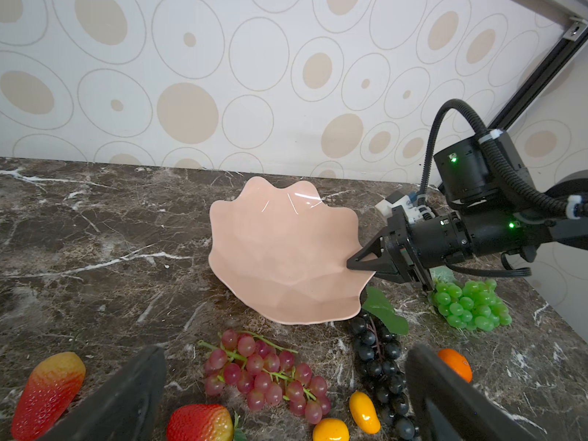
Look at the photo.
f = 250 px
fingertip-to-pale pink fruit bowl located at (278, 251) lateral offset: left: 0.6 centimetres
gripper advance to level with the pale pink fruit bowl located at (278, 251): 28.1 centimetres
